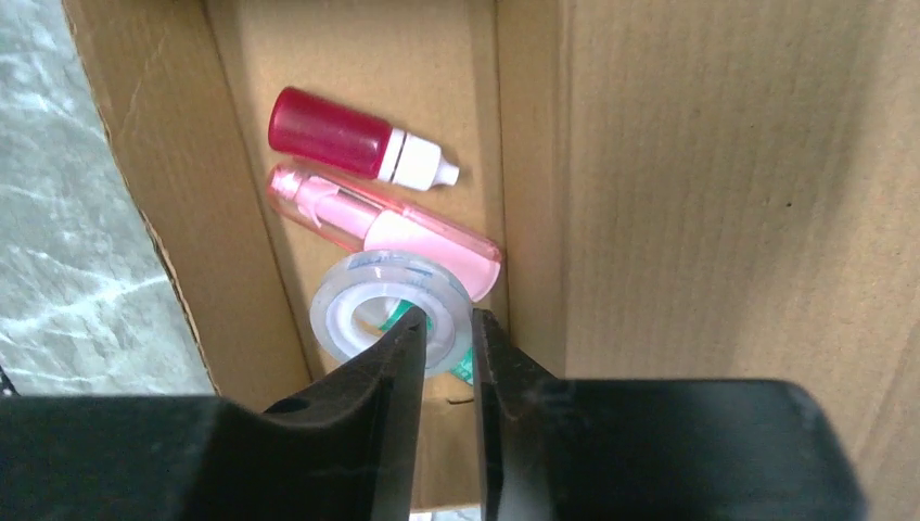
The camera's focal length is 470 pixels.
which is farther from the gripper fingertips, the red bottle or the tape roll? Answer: the red bottle
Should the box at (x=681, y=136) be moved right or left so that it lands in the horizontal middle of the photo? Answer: left
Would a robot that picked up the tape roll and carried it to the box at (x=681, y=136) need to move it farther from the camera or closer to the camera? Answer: closer
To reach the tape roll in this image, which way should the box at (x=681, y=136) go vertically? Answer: down
